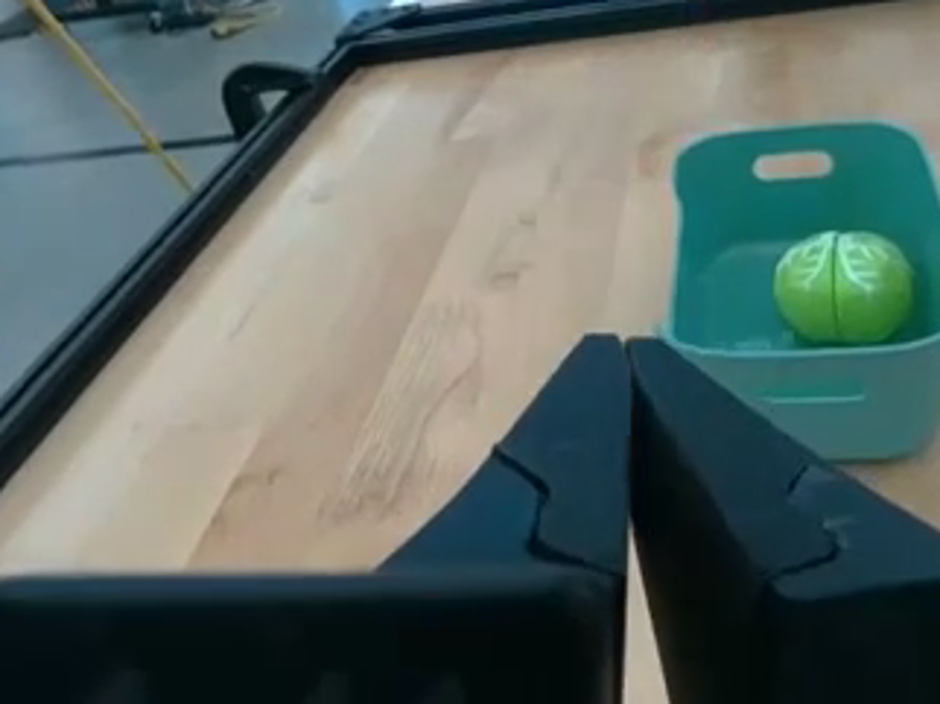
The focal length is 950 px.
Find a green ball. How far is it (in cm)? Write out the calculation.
Pixel: (845, 273)
Opposite edges: (775, 287), (912, 287)
Span in pixels = 912 - 775 = 137 px
Real span: about 5.0 cm
Distance = focal length * real span / span in pixels = 950 * 5.0 / 137 = 34.7 cm
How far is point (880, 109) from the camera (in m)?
0.543
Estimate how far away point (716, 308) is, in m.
0.410
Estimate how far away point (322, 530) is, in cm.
35.0
